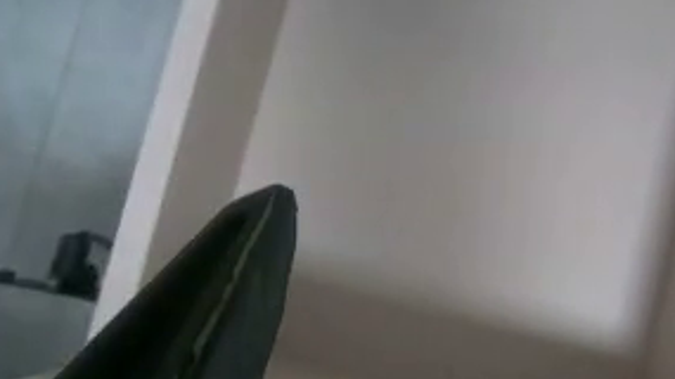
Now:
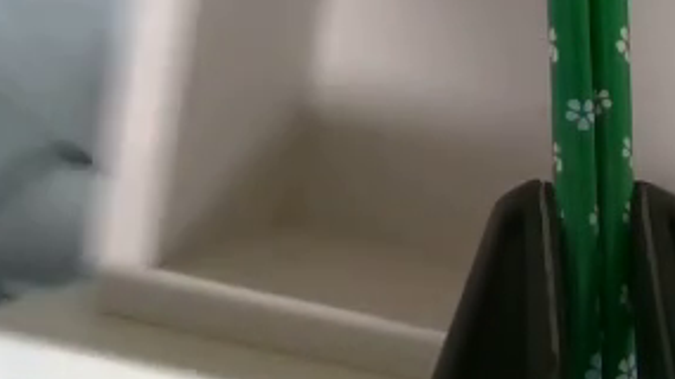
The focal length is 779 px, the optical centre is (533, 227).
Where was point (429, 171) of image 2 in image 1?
[297, 302]
